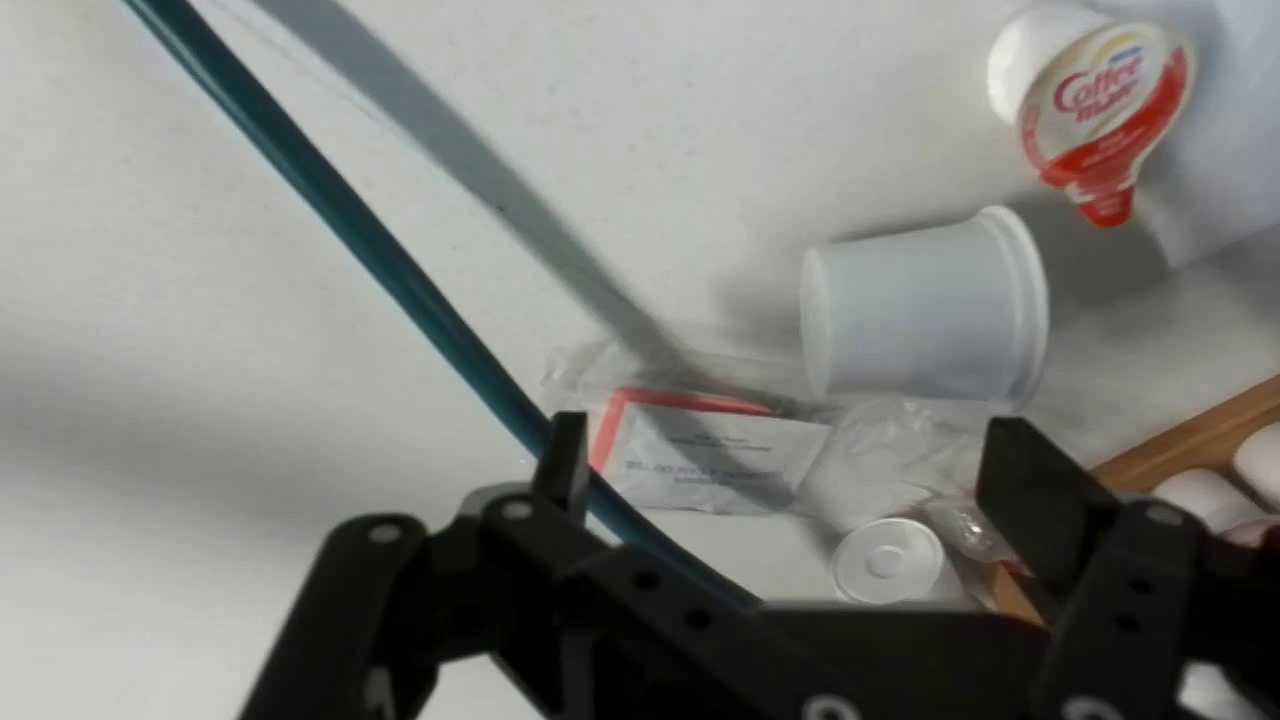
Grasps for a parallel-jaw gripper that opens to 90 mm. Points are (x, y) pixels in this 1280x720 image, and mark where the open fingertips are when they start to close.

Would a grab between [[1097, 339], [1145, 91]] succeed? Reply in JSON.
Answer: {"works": false, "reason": "misses"}

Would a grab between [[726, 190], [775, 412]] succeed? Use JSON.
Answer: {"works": false, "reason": "slips"}

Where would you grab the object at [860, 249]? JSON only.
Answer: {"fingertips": [[891, 408], [905, 129]]}

